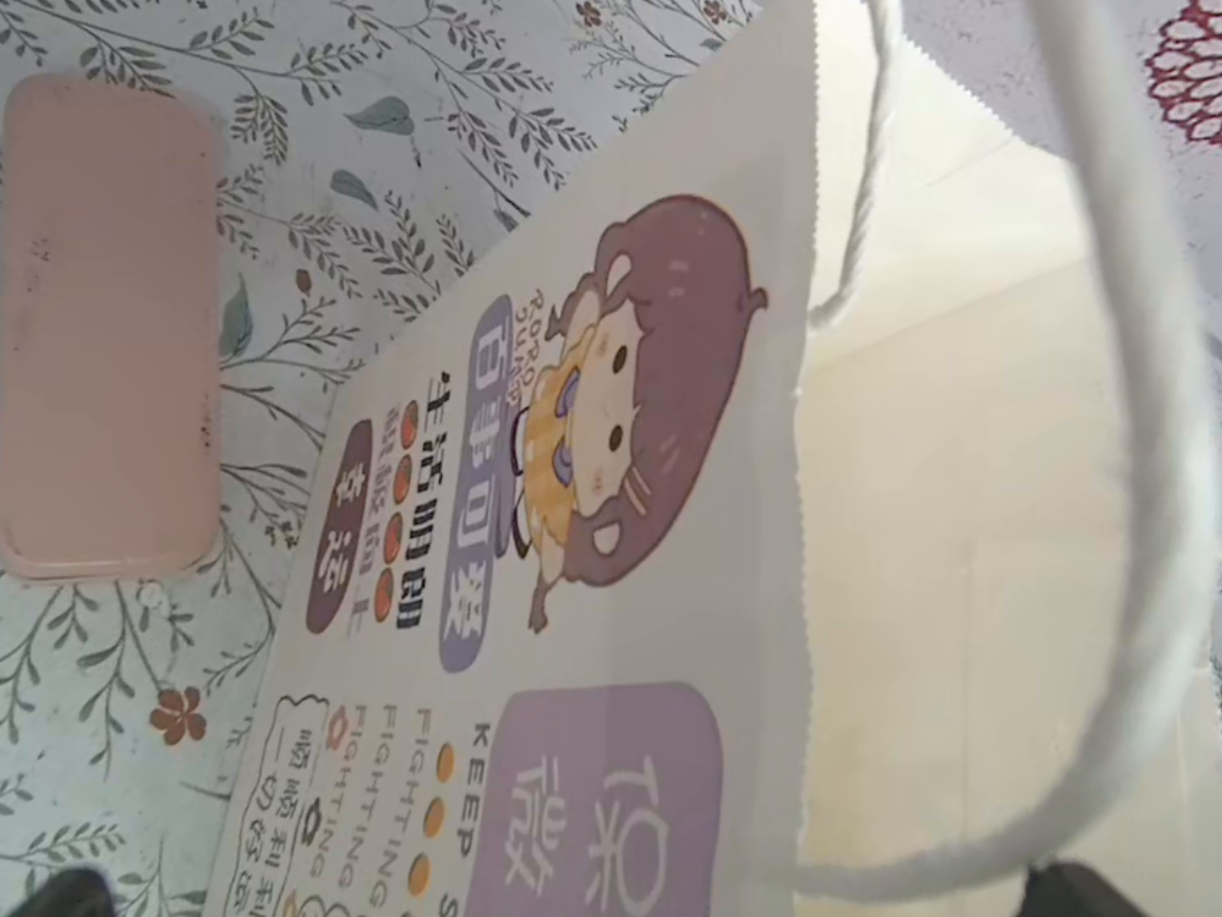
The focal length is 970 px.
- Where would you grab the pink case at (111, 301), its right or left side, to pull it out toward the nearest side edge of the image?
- Left
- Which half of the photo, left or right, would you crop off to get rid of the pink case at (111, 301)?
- Left
